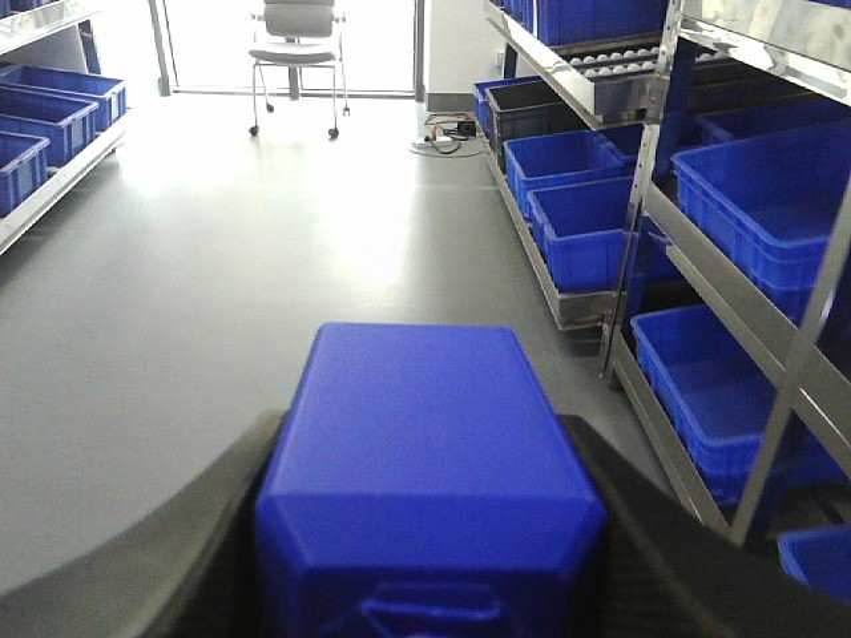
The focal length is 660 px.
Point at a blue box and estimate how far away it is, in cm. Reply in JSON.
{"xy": [430, 505], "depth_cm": 8.6}
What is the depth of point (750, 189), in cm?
125.1
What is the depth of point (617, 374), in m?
1.62
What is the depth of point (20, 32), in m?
2.19
